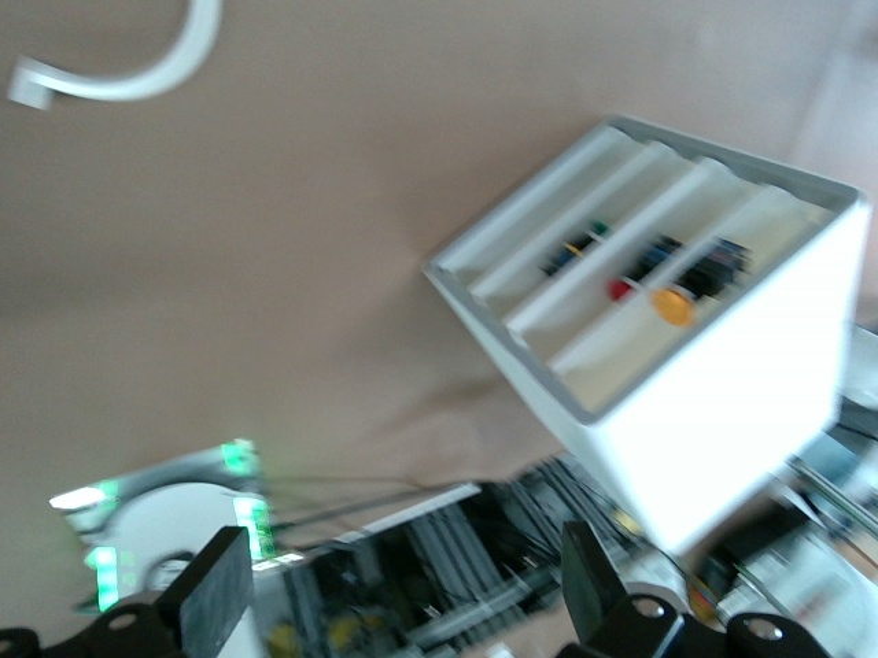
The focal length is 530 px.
Estimate depth: the yellow-capped button at [675, 307].
[A] 43.2cm
[B] 28.7cm
Answer: [A] 43.2cm
I need to center on the yellow-capped button at [675, 307]. Shift left or right?
[A] right
[B] left
Answer: [A] right
